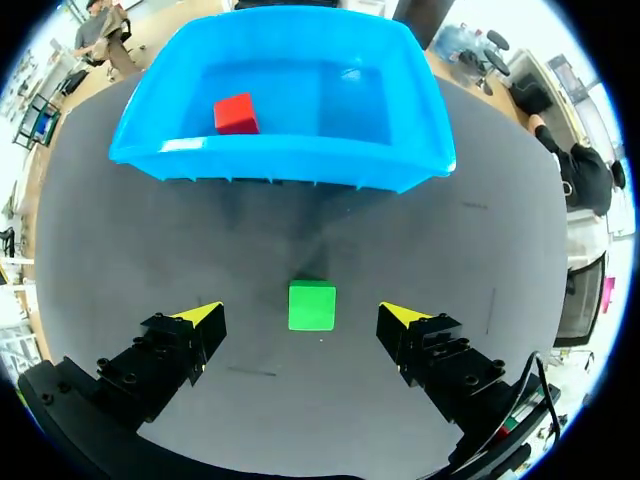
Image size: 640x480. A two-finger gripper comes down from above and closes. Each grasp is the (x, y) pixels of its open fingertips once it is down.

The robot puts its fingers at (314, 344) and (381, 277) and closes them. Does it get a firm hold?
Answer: No

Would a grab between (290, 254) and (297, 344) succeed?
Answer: Yes

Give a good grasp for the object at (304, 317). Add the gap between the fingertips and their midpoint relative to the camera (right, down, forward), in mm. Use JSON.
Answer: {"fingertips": [[274, 300], [345, 300]], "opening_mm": 52, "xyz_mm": [1, 50, 149]}

